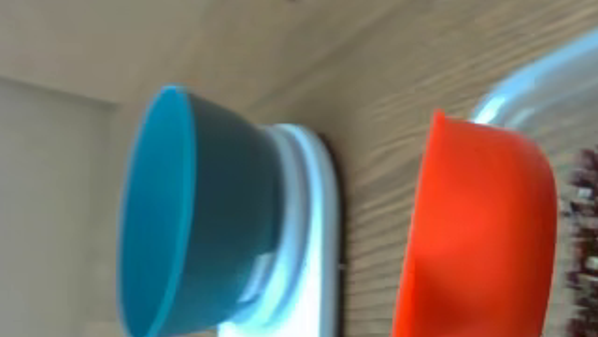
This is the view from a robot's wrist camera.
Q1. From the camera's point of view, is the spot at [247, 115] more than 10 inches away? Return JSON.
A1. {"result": true}

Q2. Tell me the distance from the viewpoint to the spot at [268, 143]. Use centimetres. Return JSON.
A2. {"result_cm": 40.4}

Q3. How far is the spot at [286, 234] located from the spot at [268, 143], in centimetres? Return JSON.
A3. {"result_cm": 6.2}

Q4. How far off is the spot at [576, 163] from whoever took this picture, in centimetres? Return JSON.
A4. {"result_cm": 20.0}

